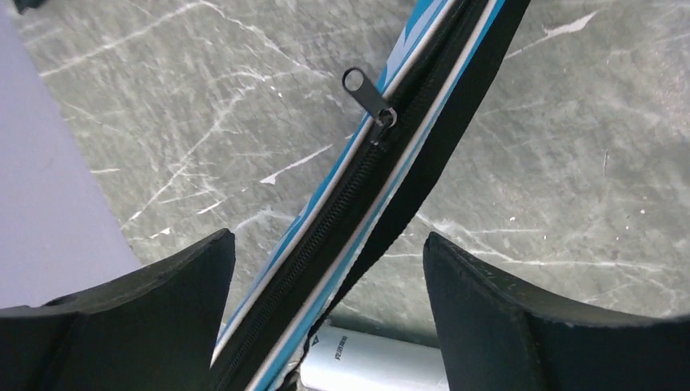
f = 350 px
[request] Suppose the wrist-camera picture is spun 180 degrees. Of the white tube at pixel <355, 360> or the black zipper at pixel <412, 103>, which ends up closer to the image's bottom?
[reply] the black zipper
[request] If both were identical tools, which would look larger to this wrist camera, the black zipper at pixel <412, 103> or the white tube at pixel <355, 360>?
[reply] the black zipper
